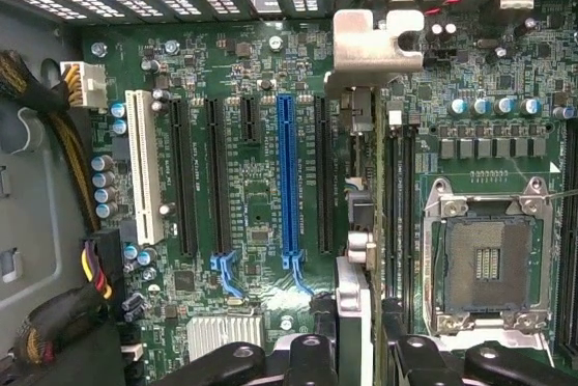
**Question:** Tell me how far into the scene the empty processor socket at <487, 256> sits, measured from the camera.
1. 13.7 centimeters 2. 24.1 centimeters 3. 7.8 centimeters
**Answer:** 2

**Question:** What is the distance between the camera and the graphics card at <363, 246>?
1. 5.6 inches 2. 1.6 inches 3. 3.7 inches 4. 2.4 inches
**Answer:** 1

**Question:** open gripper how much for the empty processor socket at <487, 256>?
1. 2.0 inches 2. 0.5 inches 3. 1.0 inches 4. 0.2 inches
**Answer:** 1

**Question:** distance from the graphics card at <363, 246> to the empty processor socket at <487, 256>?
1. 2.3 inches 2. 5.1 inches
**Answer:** 2

